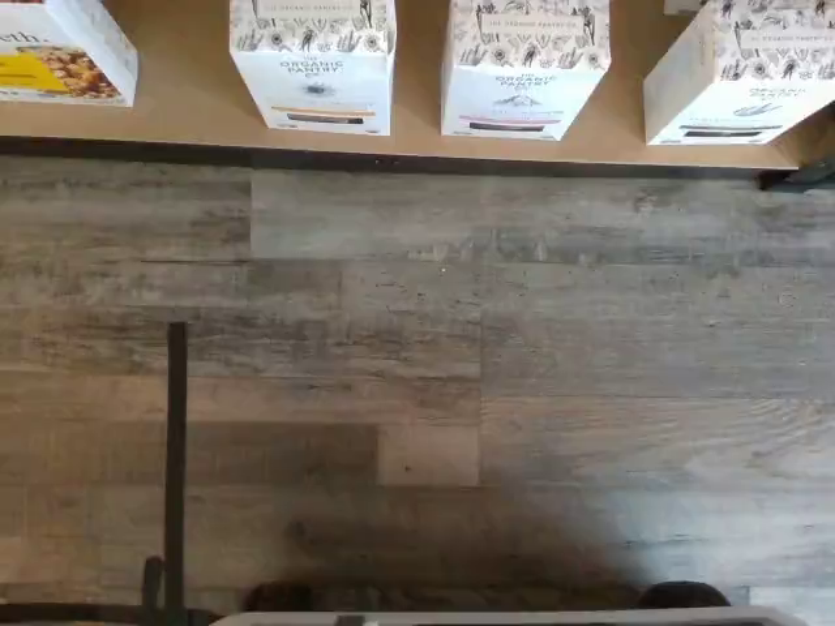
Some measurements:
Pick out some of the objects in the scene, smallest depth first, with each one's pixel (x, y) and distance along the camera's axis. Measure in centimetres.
white cardboard box: [513, 68], 60.6 cm
white cardboard box: [743, 71], 60.7 cm
white cardboard box: [322, 65], 61.7 cm
white cardboard box: [58, 51], 64.2 cm

